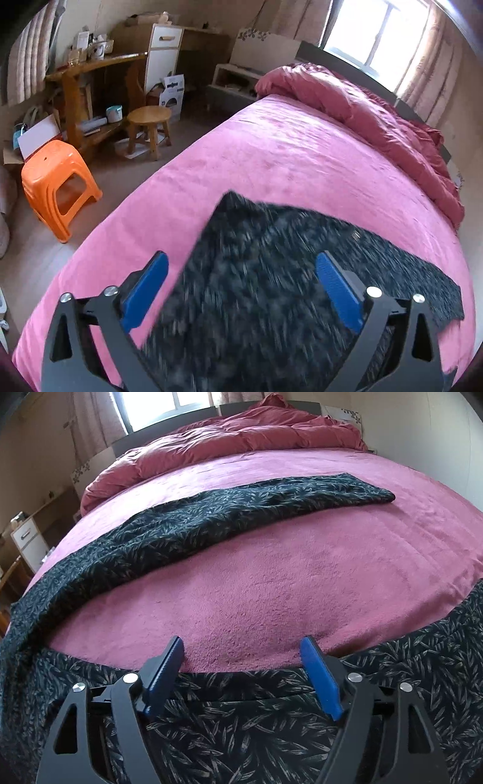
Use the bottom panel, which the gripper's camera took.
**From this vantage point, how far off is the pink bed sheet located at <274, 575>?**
The pink bed sheet located at <274, 575> sits about 16.0cm away.

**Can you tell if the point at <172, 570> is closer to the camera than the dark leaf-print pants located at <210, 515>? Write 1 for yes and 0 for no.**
1

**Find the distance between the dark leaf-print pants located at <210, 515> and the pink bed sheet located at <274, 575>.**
About 11.0cm.

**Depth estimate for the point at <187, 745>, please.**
The depth is 7.6cm.

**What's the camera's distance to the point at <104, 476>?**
It's 69.6cm away.

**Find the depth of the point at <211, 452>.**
About 73.6cm.

